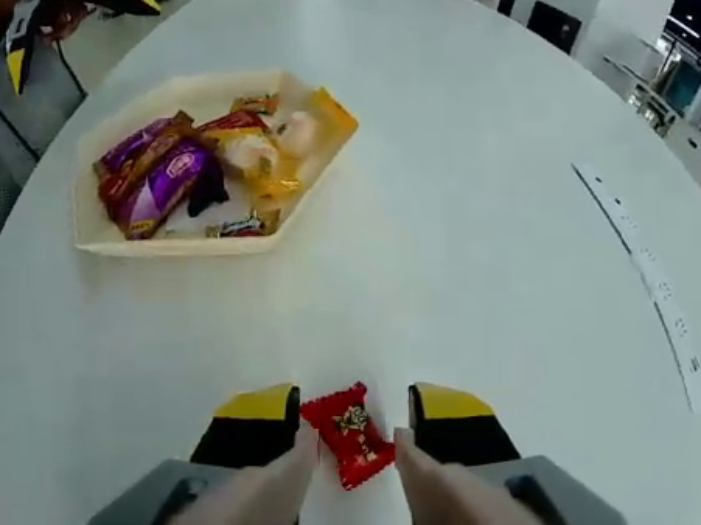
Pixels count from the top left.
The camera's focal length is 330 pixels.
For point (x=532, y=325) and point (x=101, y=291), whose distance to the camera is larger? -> point (x=532, y=325)
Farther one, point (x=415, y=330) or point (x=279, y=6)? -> point (x=279, y=6)
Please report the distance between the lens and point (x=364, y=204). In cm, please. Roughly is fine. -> 22 centimeters
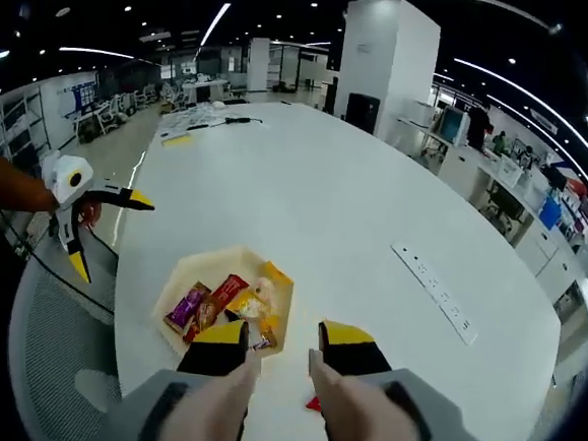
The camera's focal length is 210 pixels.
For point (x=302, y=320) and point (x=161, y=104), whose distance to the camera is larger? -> point (x=161, y=104)
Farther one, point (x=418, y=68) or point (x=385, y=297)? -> point (x=418, y=68)
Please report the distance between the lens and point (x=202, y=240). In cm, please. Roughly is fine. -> 40 centimeters
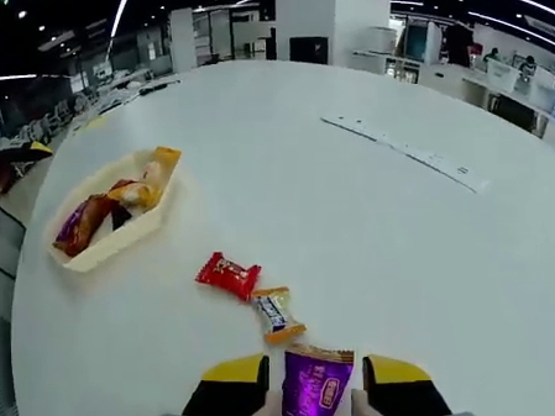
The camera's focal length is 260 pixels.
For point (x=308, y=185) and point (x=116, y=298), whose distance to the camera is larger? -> point (x=308, y=185)
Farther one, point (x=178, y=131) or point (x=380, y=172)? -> point (x=178, y=131)
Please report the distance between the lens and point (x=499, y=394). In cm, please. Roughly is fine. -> 9 centimeters
